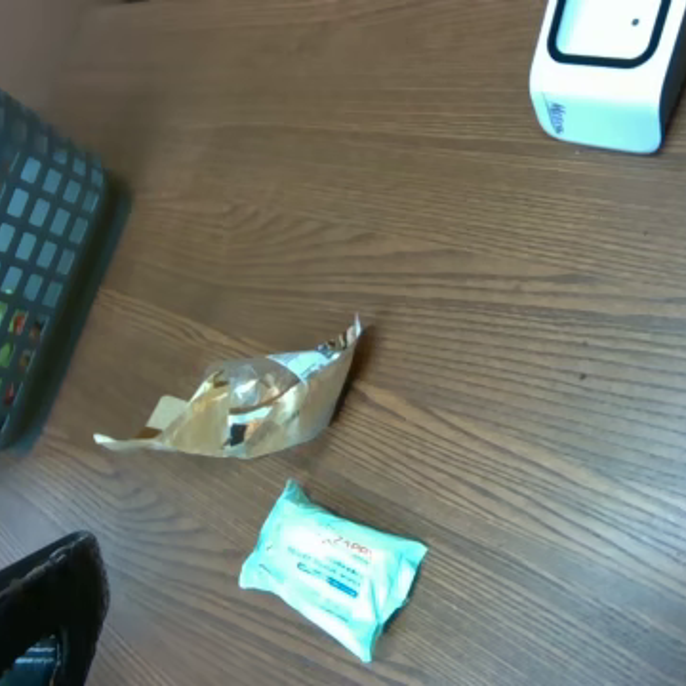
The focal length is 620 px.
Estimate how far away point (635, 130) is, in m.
0.399
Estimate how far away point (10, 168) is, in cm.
57.6
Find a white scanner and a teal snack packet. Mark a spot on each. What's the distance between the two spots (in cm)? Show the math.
White scanner: at (620, 46), depth: about 37.6 cm
Teal snack packet: at (340, 568), depth: about 42.8 cm
Offset across the image: about 38.2 cm
Depth offset = 42.8 - 37.6 = 5.2 cm
Straight-line distance = sqrt(offset across the image^2 + depth offset^2) = sqrt(38.2^2 + 5.2^2) = 38.6 cm
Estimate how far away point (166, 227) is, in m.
0.665
